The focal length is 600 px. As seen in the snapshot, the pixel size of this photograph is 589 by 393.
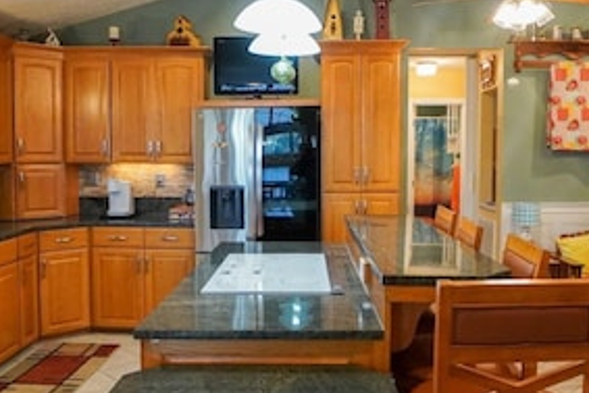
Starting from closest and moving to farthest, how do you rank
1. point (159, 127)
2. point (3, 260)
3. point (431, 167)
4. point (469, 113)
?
point (3, 260)
point (159, 127)
point (469, 113)
point (431, 167)

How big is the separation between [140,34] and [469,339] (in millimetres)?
4150

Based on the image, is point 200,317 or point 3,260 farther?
point 3,260

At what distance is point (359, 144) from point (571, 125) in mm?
1766

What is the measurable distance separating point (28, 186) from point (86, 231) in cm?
56

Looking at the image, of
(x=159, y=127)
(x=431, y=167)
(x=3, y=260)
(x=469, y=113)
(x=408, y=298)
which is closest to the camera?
(x=408, y=298)

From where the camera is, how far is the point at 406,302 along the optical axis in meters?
1.62

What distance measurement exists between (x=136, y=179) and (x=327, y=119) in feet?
5.45

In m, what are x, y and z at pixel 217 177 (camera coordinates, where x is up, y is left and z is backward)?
(0.14, 0.54, -4.22)

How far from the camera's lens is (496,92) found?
15.7 feet

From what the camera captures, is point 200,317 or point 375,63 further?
point 375,63

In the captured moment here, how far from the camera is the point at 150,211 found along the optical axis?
4.85 metres

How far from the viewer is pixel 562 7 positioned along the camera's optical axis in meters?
4.71

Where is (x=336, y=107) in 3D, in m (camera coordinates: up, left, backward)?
(0.66, -0.31, -4.33)

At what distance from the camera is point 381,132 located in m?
4.33

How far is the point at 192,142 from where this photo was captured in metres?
4.42

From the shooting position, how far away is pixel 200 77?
14.8 feet

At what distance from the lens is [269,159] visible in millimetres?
4244

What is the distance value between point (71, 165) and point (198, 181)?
1177 millimetres

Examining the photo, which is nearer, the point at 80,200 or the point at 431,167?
the point at 80,200

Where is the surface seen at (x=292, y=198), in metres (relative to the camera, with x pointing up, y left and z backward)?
(-0.01, 0.01, -4.27)

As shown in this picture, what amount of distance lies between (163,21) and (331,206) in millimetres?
2032

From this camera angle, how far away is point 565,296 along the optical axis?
1.32m
